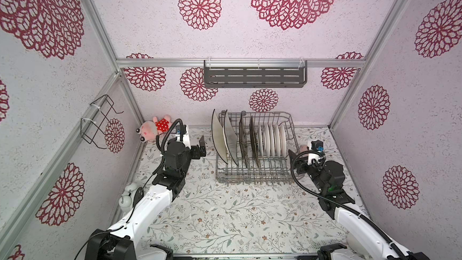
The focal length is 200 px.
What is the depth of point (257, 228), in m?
0.853
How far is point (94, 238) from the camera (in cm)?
41.0
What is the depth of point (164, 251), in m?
0.647
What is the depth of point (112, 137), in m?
0.954
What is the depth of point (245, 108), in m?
1.191
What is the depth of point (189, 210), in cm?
90.2
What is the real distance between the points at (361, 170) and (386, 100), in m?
0.346
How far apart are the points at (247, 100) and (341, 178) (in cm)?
70.0
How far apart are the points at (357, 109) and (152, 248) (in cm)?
113.8
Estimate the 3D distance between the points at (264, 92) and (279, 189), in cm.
53.0
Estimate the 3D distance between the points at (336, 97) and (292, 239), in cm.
81.2
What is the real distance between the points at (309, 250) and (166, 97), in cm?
102.2
